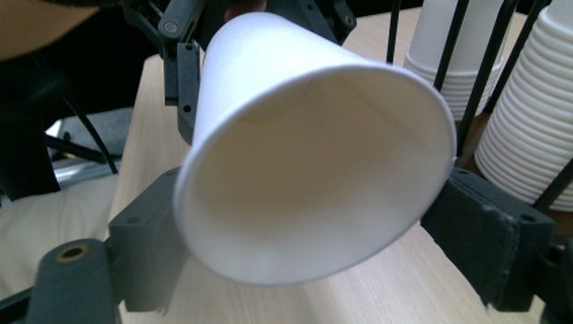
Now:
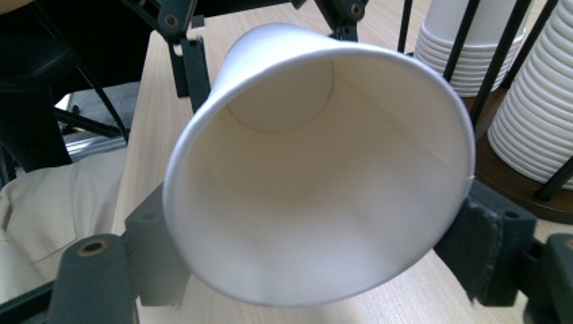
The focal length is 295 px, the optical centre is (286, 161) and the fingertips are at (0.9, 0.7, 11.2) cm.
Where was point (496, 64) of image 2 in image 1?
[478, 89]
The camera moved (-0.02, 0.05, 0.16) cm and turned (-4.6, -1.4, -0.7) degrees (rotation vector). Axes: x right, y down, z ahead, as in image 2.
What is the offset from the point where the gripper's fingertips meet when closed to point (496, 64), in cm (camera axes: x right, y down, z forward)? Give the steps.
Match in image 1: (478, 89)
Lens distortion: small
Corrected for the turn = (478, 89) rotated by (4.6, 1.4, 0.7) degrees = (494, 64)
Shift in x = 494 − 496 = -2 px, too small to triangulate
Depth ≈ 17.7 cm
Right of the camera ≈ 12.8 cm
Down from the camera ≈ -5.9 cm
Offset = (right, down, depth) − fingertips = (12.8, -5.9, 17.7) − (0.9, 0.7, 11.2) = (11.9, -6.6, 6.5) cm
Would the fingertips close on that exact spot? no
